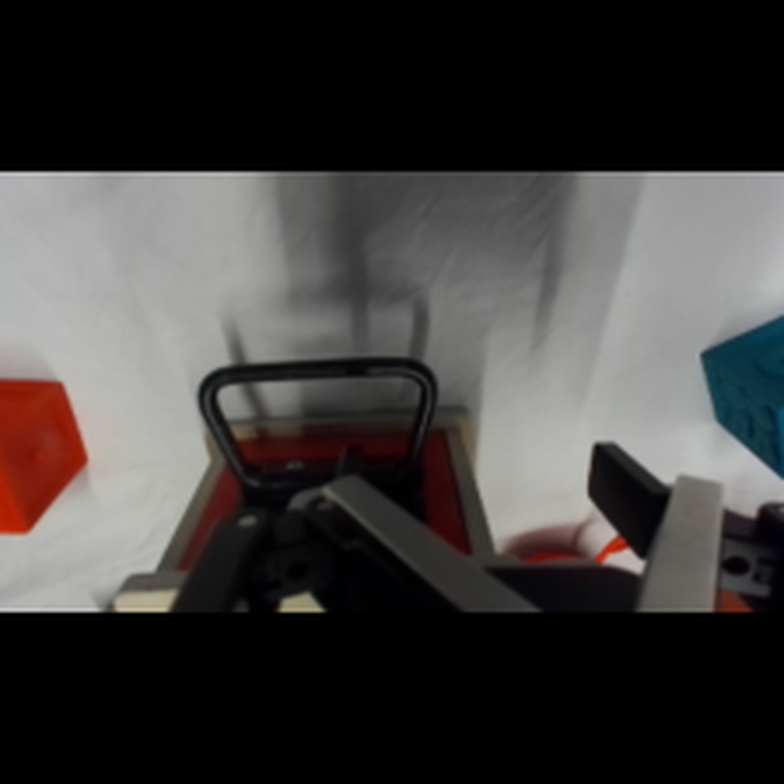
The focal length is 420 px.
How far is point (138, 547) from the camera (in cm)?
29.6
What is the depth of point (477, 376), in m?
0.239
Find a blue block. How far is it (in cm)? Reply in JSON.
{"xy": [743, 372], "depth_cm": 21.9}
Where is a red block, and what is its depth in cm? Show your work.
Pixel: (43, 449)
Endpoints: (43, 383), (43, 512)
Size in pixels = 512 - 383 = 129 px
Actual size: about 6.8 cm
Depth = focal length * actual size / size in pixels = 420 * 6.8 / 129 = 22.1 cm
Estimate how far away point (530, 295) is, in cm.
21.7
